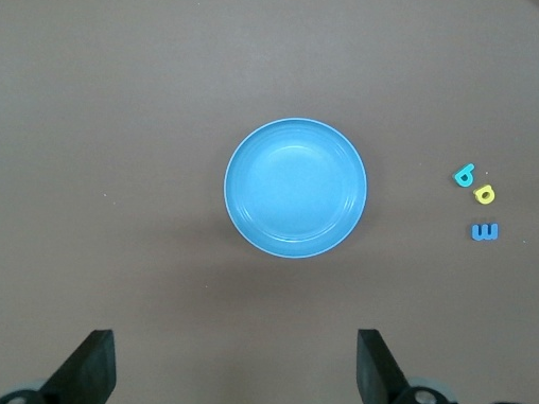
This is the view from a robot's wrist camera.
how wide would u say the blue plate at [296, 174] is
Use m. 0.197 metres
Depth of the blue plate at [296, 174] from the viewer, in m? 0.587 metres
